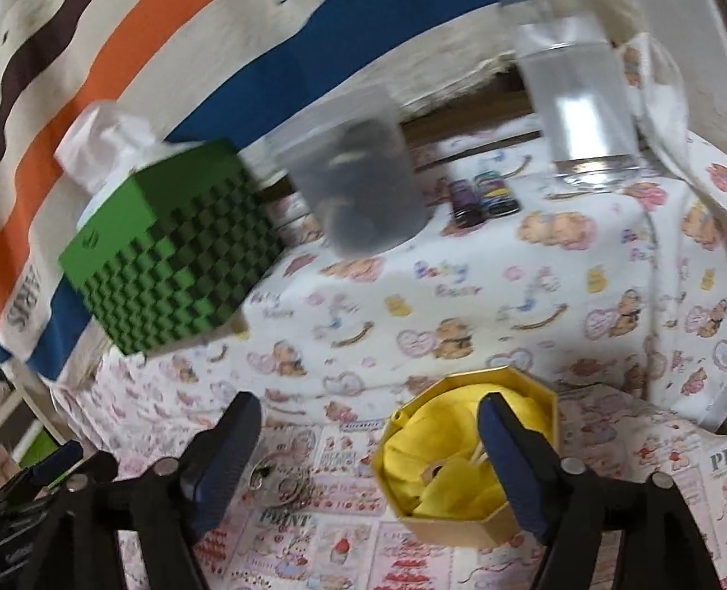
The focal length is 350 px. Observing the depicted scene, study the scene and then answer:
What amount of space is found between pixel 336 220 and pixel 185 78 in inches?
8.34

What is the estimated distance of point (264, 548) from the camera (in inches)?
8.07

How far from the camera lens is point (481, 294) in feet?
0.647

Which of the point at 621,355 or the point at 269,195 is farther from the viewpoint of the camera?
the point at 269,195

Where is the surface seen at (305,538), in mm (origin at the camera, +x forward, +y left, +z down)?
(203, 43, 177)

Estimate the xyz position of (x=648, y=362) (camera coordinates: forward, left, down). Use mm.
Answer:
(187, -212, 49)

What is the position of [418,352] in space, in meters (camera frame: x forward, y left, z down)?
(0.242, -0.040, 0.041)

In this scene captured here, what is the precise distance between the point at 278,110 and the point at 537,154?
22.3 cm

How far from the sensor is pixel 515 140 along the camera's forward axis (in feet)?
0.809

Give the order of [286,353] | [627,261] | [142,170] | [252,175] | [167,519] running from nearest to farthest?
[167,519]
[627,261]
[142,170]
[286,353]
[252,175]

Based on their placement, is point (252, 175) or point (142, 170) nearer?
point (142, 170)

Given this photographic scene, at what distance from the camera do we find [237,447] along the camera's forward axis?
3.61 inches

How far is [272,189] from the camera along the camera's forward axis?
1.047 ft

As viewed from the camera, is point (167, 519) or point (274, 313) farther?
point (274, 313)

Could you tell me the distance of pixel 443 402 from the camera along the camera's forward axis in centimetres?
23.5

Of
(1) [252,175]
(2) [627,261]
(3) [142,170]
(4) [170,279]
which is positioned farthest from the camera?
(1) [252,175]

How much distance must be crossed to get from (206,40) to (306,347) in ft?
0.934

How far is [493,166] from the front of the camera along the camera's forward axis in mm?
255

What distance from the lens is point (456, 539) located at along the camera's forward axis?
0.502 ft

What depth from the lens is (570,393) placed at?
0.733 ft

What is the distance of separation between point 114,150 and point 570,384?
46.1cm

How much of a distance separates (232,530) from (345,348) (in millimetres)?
192

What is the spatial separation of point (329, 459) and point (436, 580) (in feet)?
0.467
